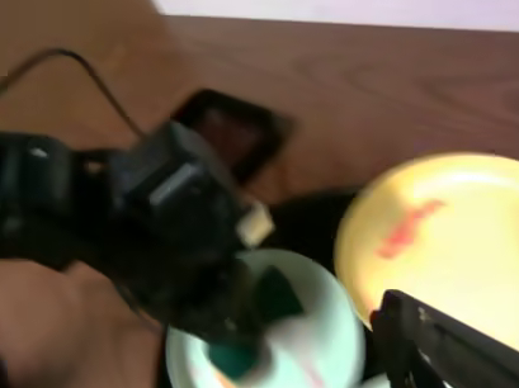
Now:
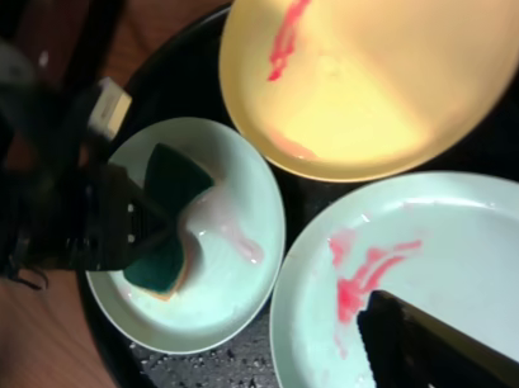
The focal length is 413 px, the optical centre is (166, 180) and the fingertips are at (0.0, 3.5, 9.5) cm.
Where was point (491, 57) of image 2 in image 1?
out of view
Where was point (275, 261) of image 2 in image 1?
out of view
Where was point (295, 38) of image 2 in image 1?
[414, 234]
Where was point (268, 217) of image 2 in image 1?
[343, 364]
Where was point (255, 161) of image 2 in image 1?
[346, 313]
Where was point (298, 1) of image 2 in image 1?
[422, 208]
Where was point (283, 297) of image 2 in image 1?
out of view
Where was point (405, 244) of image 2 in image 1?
out of view
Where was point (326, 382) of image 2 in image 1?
out of view
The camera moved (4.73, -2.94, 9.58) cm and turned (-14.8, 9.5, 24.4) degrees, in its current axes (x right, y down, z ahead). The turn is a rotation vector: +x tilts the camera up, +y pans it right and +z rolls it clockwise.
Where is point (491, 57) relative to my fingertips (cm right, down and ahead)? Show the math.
In image 1: out of view, so can't triangulate
Depth by eye: about 21.2 cm
Right of the camera: about 16.9 cm
Down from the camera: about -6.4 cm
From the fingertips = (right, down, depth) - fingertips = (16.9, -6.4, 21.2) - (0.0, 3.5, 9.5) = (16.9, -9.9, 11.7) cm
Between the fingers? no
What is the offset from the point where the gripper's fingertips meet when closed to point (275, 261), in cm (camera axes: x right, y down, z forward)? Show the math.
In image 1: out of view, so can't triangulate
Depth by eye: about 29.0 cm
Right of the camera = (x - centre x) * depth / focal length = (275 - 166) * 29.0 / 413 = 7.7 cm
Down from the camera = (y - centre y) * depth / focal length = (261 - 180) * 29.0 / 413 = 5.7 cm
From the fingertips = (right, down, depth) - fingertips = (7.7, 5.7, 29.0) - (0.0, 3.5, 9.5) = (7.7, 2.2, 19.5) cm
Between the fingers? no
